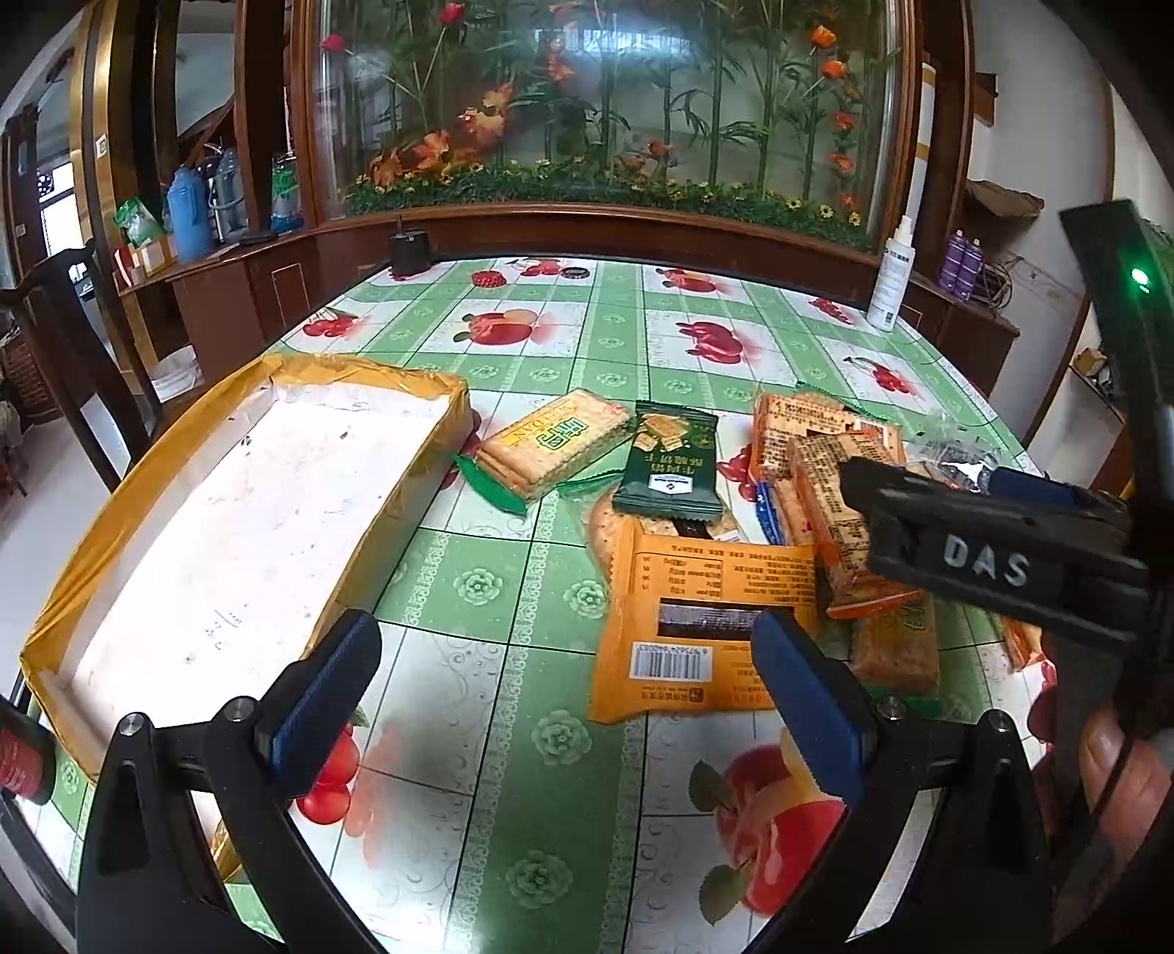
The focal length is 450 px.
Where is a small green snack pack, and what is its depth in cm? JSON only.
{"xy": [670, 475], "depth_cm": 21.9}
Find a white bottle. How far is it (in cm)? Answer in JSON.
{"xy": [899, 249], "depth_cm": 41.8}
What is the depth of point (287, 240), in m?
1.053
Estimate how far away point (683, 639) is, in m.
0.156
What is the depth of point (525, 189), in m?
1.080
